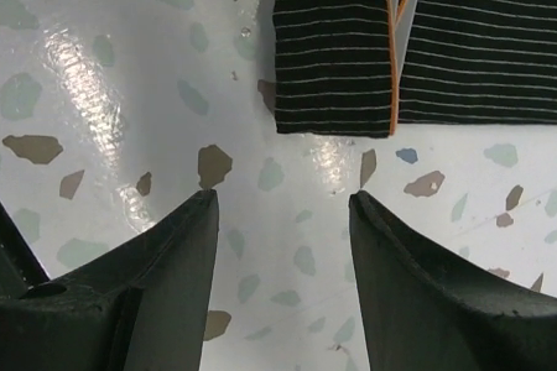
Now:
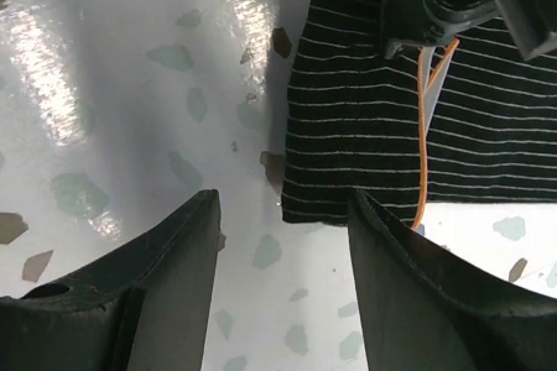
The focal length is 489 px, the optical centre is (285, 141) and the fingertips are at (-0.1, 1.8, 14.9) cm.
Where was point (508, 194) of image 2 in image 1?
[491, 114]
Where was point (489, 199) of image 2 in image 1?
[473, 119]
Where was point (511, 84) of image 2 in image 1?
[480, 3]
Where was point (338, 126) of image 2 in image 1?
[317, 44]
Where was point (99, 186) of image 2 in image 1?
[122, 112]
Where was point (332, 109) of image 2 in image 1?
[310, 27]
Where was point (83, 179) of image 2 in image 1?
[108, 106]
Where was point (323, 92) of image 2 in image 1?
[301, 13]
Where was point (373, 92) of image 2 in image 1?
[345, 11]
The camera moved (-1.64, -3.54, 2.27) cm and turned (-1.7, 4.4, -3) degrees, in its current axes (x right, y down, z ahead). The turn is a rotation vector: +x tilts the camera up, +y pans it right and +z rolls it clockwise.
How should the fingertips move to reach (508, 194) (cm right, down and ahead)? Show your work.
In image 1: (491, 114)
Lens distortion: small
With the camera's turn undone = (491, 114) rotated by (1.7, -4.4, 3) degrees = (450, 110)
Shift in y = 110 − 194 = -84 px
Pixels from centre = 110 − 141 = -31 px
Depth = (focal length × move down − pixels from centre × move ahead) ÷ shift = (489 × (-3.54) − (-31) × 2.27) ÷ (-84) = (-1731.06 − (-70.37)) ÷ (-84) = -1660.69 ÷ (-84) = 19.8 cm
Right of the camera = (x − centre x) × depth ÷ focal length = (508 − 285) × 19.8 ÷ 489 = 9.0 cm
Down from the camera = (y − centre y) × depth ÷ focal length = (194 − 141) × 19.8 ÷ 489 = 2.1 cm
From the fingertips = (right, down, depth) − fingertips = (9.0, 2.1, 19.8) − (-0.1, 1.8, 14.9) = (9.1, 0.3, 4.9) cm
Between the fingers? no
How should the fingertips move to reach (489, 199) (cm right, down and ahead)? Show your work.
In image 1: (473, 119)
Lens distortion: small
With the camera's turn undone = (473, 119) rotated by (1.7, -4.4, 3) degrees = (433, 114)
Shift in y = 114 − 199 = -85 px
Pixels from centre = 114 − 141 = -27 px
Depth = (focal length × move down − pixels from centre × move ahead) ÷ shift = (489 × (-3.54) − (-27) × 2.27) ÷ (-85) = (-1731.06 − (-61.29)) ÷ (-85) = -1669.77 ÷ (-85) = 19.6 cm
Right of the camera = (x − centre x) × depth ÷ focal length = (489 − 285) × 19.6 ÷ 489 = 8.2 cm
Down from the camera = (y − centre y) × depth ÷ focal length = (199 − 141) × 19.6 ÷ 489 = 2.3 cm
From the fingertips = (right, down, depth) − fingertips = (8.2, 2.3, 19.6) − (-0.1, 1.8, 14.9) = (8.3, 0.5, 4.7) cm
Between the fingers? no
